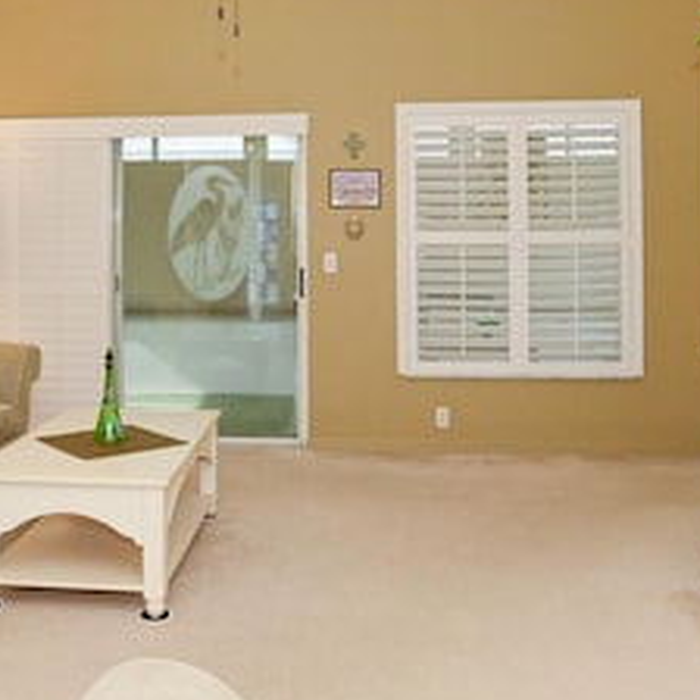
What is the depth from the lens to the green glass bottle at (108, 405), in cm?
363.9
